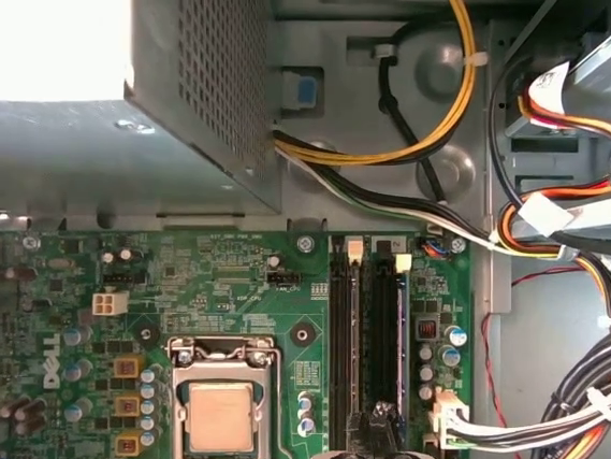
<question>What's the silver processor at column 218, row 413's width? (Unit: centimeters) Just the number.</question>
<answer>3.1</answer>
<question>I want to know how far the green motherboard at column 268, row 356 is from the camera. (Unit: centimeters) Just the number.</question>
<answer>20.0</answer>
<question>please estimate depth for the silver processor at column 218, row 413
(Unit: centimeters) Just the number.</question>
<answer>19.7</answer>
